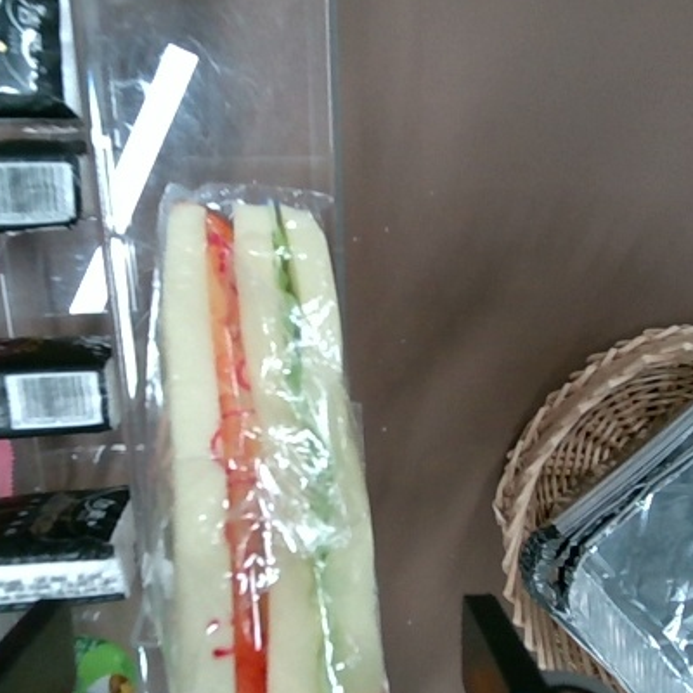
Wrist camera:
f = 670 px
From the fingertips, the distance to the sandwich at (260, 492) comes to 2.6 cm.
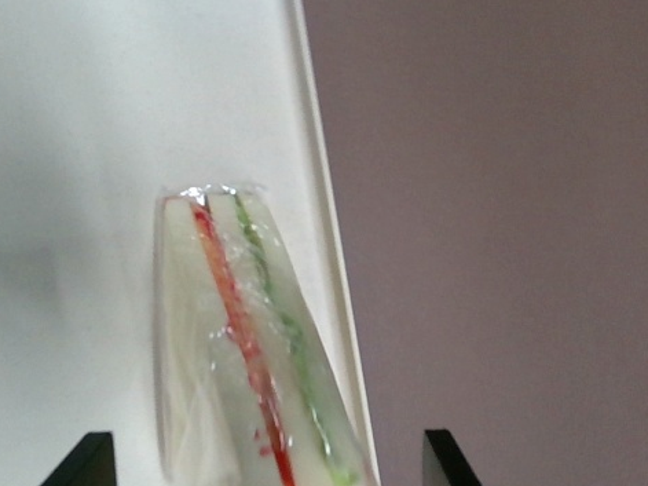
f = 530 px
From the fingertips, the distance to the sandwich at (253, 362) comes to 7.2 cm.
